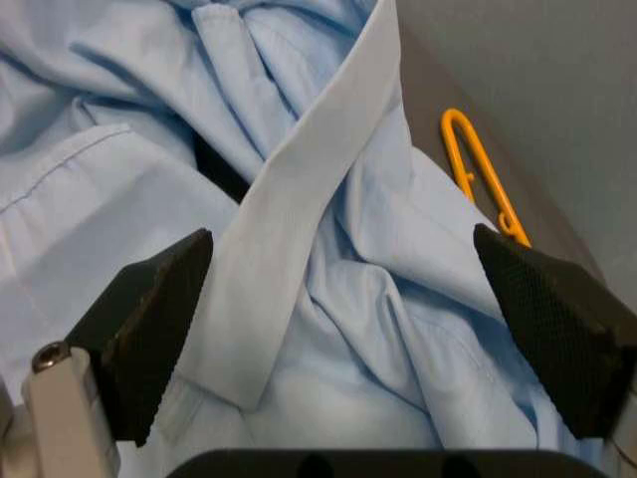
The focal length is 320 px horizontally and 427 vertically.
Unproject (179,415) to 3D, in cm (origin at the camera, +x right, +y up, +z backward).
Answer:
(-5.9, -5.6, -13.9)

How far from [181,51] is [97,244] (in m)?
0.090

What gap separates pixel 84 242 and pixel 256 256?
0.073 metres

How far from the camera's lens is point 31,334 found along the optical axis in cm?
12.6

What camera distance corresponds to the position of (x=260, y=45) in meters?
0.194

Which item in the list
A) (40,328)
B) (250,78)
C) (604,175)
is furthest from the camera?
(604,175)

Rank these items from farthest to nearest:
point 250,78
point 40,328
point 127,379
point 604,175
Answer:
point 604,175, point 250,78, point 40,328, point 127,379

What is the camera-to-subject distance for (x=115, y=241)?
0.468 feet

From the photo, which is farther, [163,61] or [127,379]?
[163,61]

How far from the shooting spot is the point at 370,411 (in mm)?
157

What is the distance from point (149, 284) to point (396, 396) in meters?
0.124

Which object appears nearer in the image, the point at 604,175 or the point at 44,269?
the point at 44,269

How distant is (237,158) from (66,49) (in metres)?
0.090

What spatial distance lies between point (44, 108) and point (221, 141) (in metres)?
0.084

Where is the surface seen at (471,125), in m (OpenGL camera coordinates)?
(0.173, 0.097, -0.359)

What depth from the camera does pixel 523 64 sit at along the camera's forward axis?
41.1 centimetres

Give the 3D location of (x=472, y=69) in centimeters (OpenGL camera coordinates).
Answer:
(21.3, 17.6, -43.7)

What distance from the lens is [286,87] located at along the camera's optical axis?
0.194 meters

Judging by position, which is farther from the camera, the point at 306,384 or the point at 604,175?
the point at 604,175

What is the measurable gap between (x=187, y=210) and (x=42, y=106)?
80mm

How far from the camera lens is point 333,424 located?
0.500 ft

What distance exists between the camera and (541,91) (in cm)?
41.6

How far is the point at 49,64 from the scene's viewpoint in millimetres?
152
